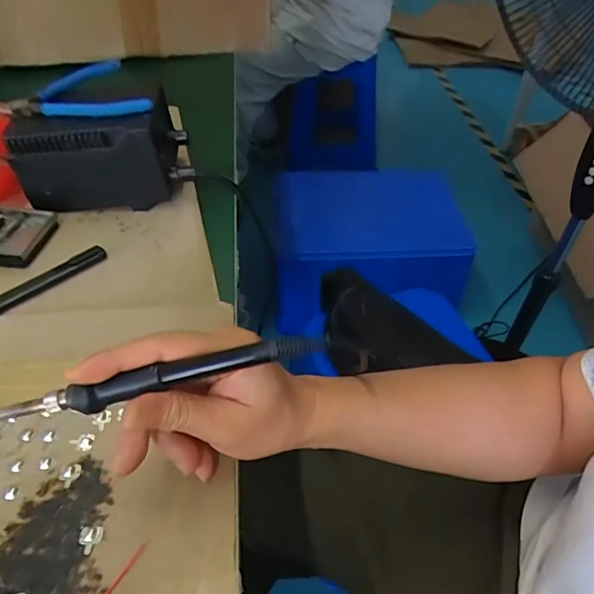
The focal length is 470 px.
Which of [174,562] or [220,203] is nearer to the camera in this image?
[174,562]

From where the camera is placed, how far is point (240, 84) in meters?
1.54

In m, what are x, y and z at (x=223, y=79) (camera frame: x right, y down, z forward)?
(-0.124, -0.376, 0.858)

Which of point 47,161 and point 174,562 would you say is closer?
point 174,562

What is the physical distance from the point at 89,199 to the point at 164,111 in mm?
132

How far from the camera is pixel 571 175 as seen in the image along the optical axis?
1406 mm

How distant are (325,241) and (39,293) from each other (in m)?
1.43

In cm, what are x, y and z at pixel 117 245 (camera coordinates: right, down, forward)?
(-17.5, -4.9, 48.4)

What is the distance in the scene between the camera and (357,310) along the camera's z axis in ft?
2.33

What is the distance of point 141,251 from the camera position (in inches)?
18.81

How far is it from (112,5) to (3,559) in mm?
754

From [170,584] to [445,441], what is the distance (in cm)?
21.1

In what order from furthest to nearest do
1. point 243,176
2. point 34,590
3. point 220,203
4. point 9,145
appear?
point 243,176
point 220,203
point 9,145
point 34,590

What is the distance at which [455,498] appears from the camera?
1.382 ft

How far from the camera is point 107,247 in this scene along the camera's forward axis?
1.579 feet

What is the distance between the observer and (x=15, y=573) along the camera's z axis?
0.27 metres

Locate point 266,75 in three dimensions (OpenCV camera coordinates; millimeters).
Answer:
(-89, -691, 1543)

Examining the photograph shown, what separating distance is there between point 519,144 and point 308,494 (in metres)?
2.21

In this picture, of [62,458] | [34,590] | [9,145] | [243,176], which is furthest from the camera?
[243,176]

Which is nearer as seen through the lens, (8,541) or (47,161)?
(8,541)

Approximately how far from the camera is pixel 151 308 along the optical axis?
0.42m

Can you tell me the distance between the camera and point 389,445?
1.127 ft

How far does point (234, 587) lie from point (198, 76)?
31.73 inches
